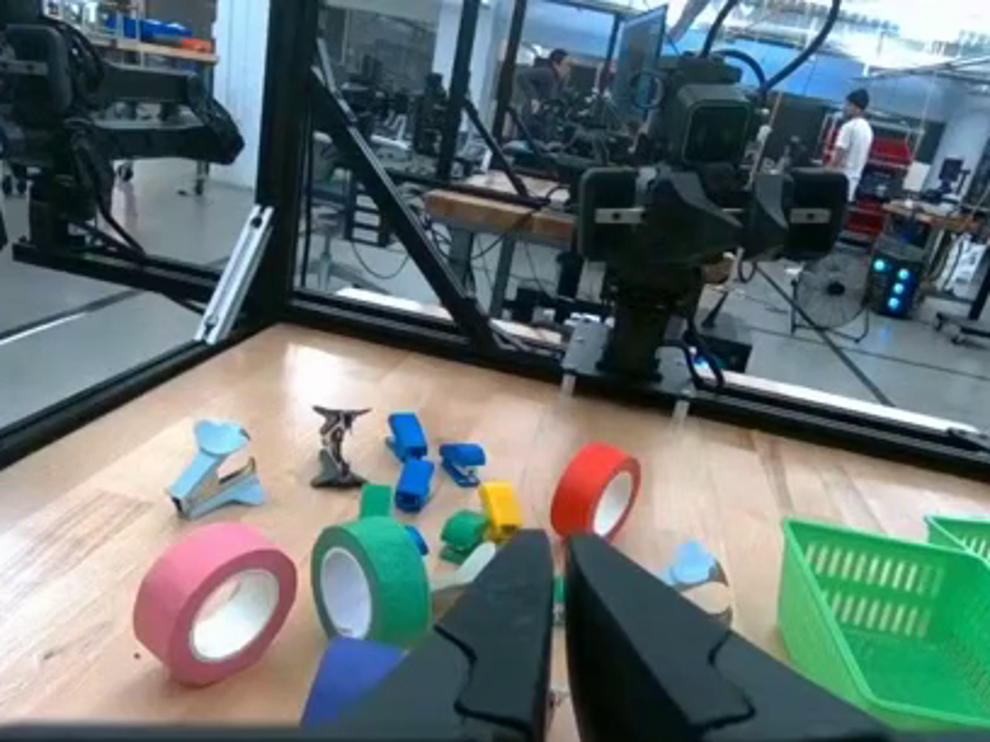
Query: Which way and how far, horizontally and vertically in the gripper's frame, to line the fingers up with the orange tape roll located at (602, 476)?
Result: 0.053 m to the right / 0.123 m down.
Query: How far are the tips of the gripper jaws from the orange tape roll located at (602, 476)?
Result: Roughly 0.345 m.
